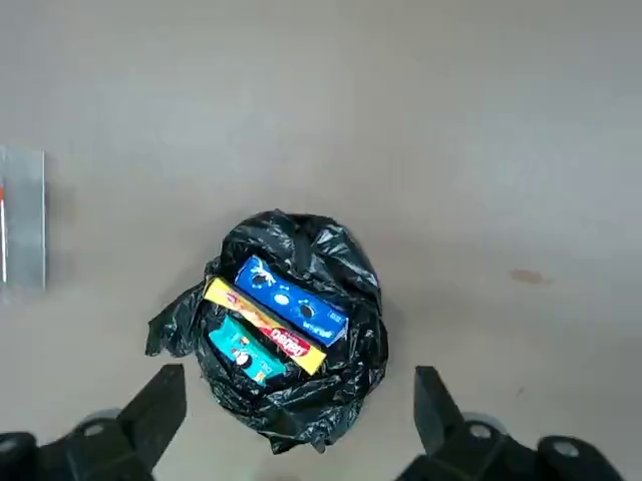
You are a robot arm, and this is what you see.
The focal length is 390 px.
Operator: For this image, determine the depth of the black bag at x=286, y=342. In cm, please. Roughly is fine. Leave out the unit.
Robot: 57
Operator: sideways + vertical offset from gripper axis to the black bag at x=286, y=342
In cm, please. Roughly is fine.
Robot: 5 to the left; 14 down
